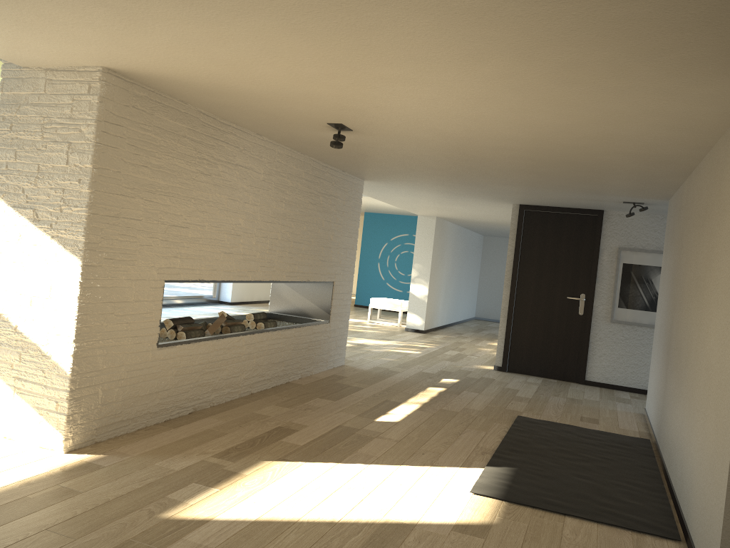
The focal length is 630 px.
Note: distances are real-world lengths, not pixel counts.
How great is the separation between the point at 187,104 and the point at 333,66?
142 cm

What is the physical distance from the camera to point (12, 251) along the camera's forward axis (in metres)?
3.33

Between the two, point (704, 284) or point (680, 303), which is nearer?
point (704, 284)

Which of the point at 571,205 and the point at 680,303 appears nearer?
the point at 680,303

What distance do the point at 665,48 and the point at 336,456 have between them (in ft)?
8.60

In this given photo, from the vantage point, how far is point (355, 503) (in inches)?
116

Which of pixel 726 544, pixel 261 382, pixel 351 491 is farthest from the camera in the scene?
pixel 261 382

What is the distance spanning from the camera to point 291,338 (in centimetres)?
546

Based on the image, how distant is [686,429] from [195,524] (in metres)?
2.48

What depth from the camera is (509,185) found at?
588cm

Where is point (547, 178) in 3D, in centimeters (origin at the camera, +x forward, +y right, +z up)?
(521, 151, 72)

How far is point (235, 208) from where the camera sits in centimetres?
441

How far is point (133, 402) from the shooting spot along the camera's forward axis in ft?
12.0

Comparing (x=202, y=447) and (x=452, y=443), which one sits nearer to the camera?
(x=202, y=447)

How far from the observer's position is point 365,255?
1455 centimetres

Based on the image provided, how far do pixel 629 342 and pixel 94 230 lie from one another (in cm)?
571

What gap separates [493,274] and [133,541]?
12.8 metres

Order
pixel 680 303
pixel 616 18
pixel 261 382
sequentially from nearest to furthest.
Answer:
pixel 616 18
pixel 680 303
pixel 261 382

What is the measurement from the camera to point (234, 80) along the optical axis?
3.15 m

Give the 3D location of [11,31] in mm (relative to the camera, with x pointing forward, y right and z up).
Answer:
(2730, -1525, 1013)

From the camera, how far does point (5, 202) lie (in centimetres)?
337

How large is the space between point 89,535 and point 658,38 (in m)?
2.66

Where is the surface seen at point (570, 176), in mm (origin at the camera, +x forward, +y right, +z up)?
(4981, 1621, 703)
